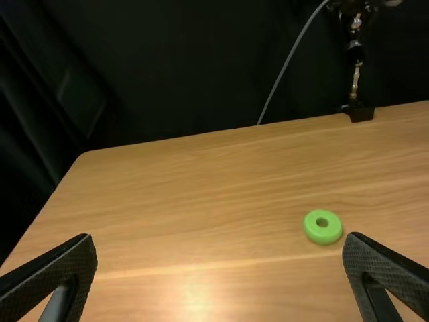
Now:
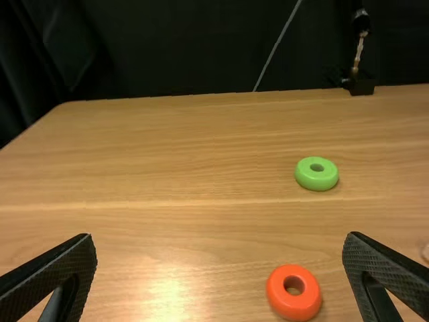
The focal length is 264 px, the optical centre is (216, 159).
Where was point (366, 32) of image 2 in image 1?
[361, 63]
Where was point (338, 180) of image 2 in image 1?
[342, 232]
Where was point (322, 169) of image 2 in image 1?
[327, 224]
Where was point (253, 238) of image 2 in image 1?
[270, 301]
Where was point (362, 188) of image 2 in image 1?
hidden
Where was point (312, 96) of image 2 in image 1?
[314, 126]
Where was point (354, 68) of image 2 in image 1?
[353, 95]
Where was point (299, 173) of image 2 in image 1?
[307, 229]
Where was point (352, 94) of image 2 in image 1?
[352, 121]
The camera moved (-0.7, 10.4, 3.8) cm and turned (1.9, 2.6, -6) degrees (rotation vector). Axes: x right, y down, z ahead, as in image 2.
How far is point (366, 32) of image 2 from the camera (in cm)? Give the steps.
Same point in image 1: (361, 63)
Lens distortion: small
With the camera's turn undone = (361, 63) rotated by (-1.9, -2.6, 6) degrees = (353, 89)
Shift in y = 89 - 32 = 57 px
Pixels from centre = 89 - 159 = -70 px
Depth = (focal length · move down - pixels from centre · move ahead) / shift = (264 · 10.4 - (-70) · 3.8) / 57 = (2745.6 - (-266)) / 57 = 3011.6 / 57 = 52.8 cm
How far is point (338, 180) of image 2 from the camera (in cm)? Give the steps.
Same point in image 1: (342, 232)
Lens distortion: small
With the camera's turn undone = (342, 232) rotated by (-1.9, -2.6, 6) degrees = (320, 252)
Shift in y = 252 - 180 = 72 px
Pixels from centre = 252 - 159 = 93 px
Depth = (focal length · move down - pixels from centre · move ahead) / shift = (264 · 10.4 - 93 · 3.8) / 72 = (2745.6 - 353.4) / 72 = 2392.2 / 72 = 33.2 cm
